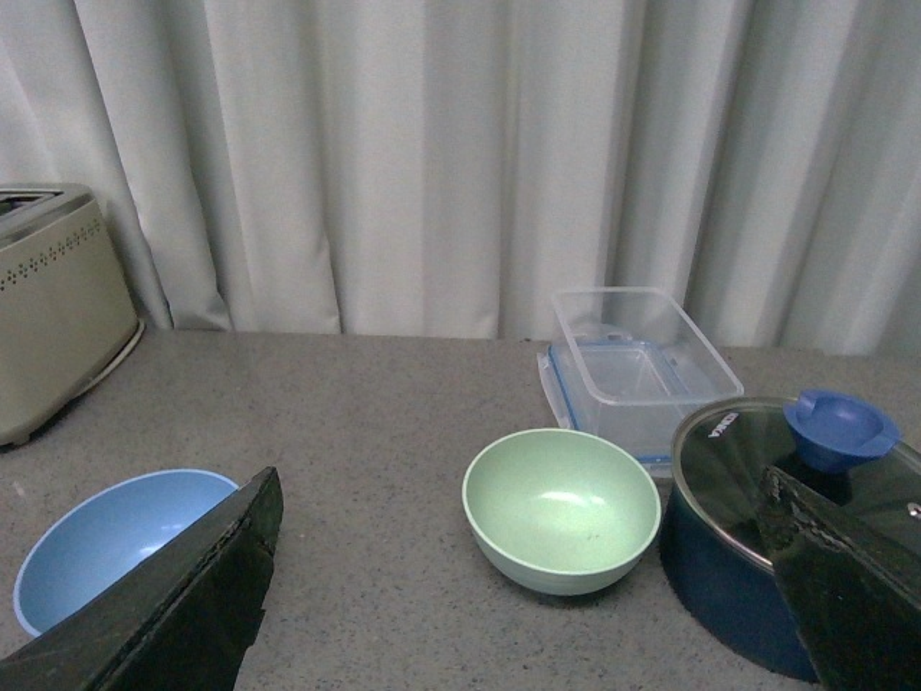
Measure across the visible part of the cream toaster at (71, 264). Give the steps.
Real span ≈ 22.0 cm
Edges: (71, 184), (71, 399)
Span in pixels = 399 - 184 = 215 px
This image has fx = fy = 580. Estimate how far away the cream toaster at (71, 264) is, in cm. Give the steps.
Distance = focal length * real span / span in pixels = 580 * 22.0 / 215 = 59.3 cm
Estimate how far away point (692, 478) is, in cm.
37.5
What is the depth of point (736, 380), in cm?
47.7
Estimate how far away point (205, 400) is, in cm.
58.1
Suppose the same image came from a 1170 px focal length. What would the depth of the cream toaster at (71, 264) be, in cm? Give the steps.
Distance = focal length * real span / span in pixels = 1170 * 22.0 / 215 = 119.7 cm
